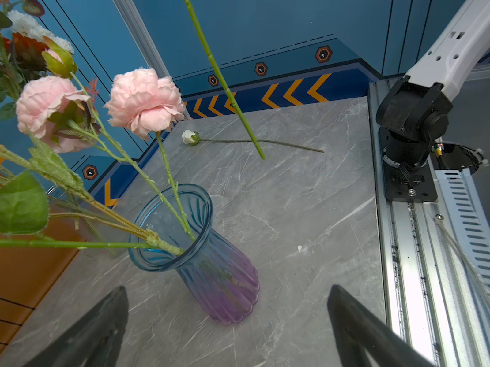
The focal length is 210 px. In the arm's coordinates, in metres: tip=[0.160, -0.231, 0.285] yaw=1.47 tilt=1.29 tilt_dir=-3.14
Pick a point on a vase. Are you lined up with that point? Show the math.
Vase: at (216, 270)
Where the gripper would land if lowered vertically: below the image
Error right in the image ≈ -0.063 m
Error up in the image ≈ 0.081 m
Image right, in the arm's axes = (cos(yaw), sin(yaw)) = (cos(1.47), sin(1.47)) = (0.101, 0.995)
Image up, in the arm's axes = (-sin(yaw), cos(yaw)) = (-0.995, 0.101)
Move = error right * image right + error up * image up = -0.063 * (0.101, 0.995) + 0.081 * (-0.995, 0.101) = (-0.087, -0.055) m
Goal = tip + move = (0.160, -0.231) + (-0.087, -0.055) = (0.073, -0.286) m
Length of the move = sqrt((-0.087)^2 + (-0.055)^2) = 0.103 m
Lined up (within 0.02 m)? 0.103 >= 0.02, so no
